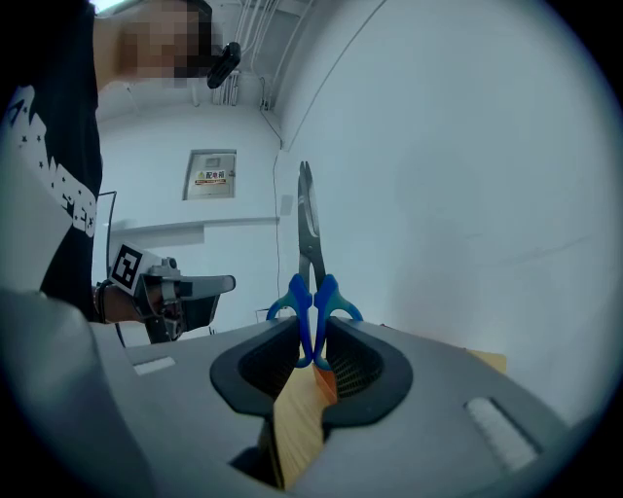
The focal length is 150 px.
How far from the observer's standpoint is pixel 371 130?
0.454 metres

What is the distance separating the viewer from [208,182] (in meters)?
1.114

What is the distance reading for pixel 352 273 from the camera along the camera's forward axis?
65.3 centimetres

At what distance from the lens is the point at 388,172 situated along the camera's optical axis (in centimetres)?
43.2

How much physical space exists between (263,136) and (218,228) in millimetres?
1131

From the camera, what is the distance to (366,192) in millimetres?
534

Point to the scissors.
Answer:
[311, 292]

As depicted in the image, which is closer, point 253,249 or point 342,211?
point 342,211

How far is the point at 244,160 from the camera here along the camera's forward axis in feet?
4.116

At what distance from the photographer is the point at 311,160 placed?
35.01 inches

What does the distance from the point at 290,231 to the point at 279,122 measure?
1.422 meters

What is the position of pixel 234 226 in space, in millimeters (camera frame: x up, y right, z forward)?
(184, -682, 1172)

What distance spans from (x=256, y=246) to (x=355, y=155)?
3.355 feet

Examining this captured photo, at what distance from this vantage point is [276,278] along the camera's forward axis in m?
1.239

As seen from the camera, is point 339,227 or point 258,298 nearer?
point 339,227

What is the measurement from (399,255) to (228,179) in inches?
58.00

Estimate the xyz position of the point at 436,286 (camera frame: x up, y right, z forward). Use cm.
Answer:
(-10.9, 34.3, 33.1)

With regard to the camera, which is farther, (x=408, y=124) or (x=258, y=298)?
(x=258, y=298)
